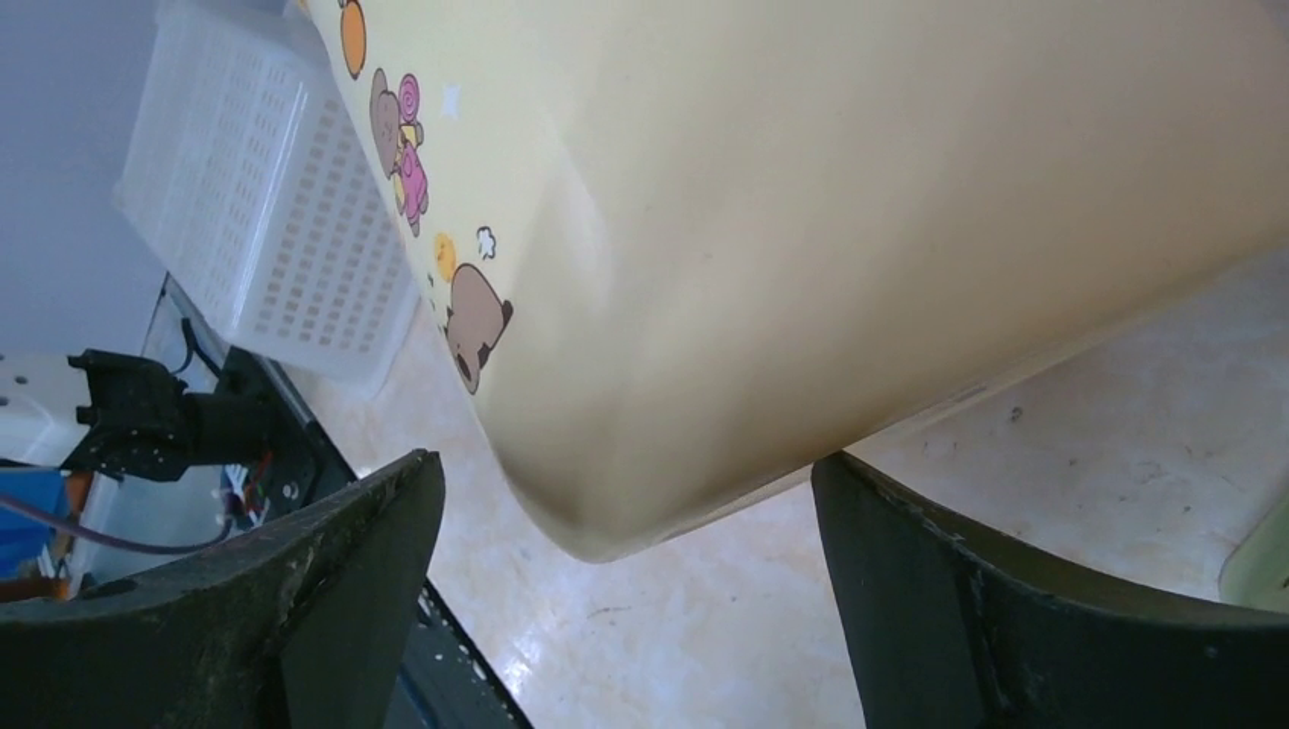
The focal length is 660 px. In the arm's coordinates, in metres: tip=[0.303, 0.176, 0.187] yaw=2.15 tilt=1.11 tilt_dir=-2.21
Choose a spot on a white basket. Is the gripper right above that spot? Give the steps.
White basket: at (248, 198)
Spot straight below the gripper: (855, 458)
Gap right in the picture ≈ -0.360 m
Gap up in the picture ≈ 0.167 m
Picture right, in the arm's axes = (cos(yaw), sin(yaw)) = (cos(2.15), sin(2.15)) = (-0.547, 0.837)
Picture up, in the arm's axes = (-sin(yaw), cos(yaw)) = (-0.837, -0.547)
Move = gap right * picture right + gap up * picture up = -0.360 * (-0.547, 0.837) + 0.167 * (-0.837, -0.547) = (0.057, -0.393) m
New position = tip + move = (0.303, 0.176) + (0.057, -0.393) = (0.360, -0.217) m
Distance to move = sqrt(0.057^2 + (-0.393)^2) = 0.397 m
Lined up (within 0.02 m)? 0.397 >= 0.02, so no
